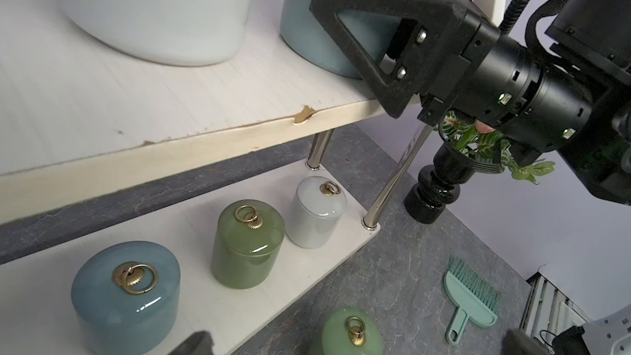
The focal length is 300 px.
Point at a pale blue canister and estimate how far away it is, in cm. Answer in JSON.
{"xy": [126, 285], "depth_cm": 23.9}
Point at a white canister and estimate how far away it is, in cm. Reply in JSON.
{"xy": [319, 204], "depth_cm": 39.6}
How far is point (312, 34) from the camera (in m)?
0.182
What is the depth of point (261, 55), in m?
0.171
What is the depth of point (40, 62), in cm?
10.0
